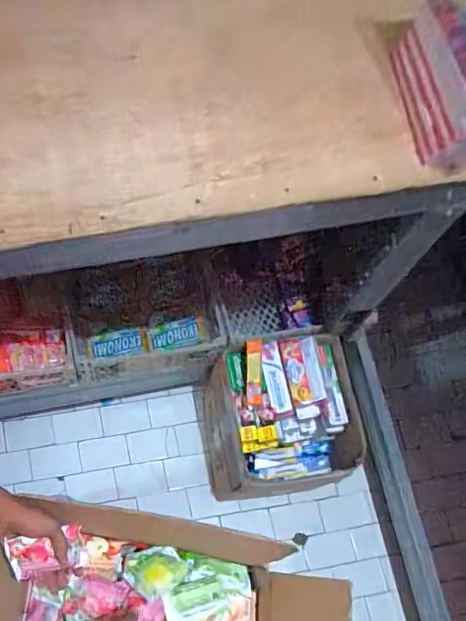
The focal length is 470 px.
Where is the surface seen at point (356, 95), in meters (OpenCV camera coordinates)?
(0.172, -0.299, 0.952)

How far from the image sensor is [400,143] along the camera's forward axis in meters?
0.911

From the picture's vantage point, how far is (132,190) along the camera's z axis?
2.490 feet

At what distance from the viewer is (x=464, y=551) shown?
1401 mm

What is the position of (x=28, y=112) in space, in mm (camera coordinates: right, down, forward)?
(-315, -271, 783)

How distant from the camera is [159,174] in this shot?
0.779 meters

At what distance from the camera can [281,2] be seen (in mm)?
995

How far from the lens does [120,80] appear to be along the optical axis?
0.839 m

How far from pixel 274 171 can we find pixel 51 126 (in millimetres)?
335

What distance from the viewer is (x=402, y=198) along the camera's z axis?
889 mm

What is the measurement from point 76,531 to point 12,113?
24.65 inches

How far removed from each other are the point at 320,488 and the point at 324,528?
119 mm

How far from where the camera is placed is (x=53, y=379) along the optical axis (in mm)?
1171

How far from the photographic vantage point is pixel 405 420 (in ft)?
5.217

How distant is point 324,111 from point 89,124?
36.9 cm

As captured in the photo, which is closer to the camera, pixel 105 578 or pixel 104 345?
pixel 105 578

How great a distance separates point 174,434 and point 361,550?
63.7 centimetres

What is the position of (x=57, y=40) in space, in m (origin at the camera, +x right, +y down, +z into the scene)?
(-0.323, -0.434, 0.967)

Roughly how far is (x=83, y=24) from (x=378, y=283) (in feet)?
2.422
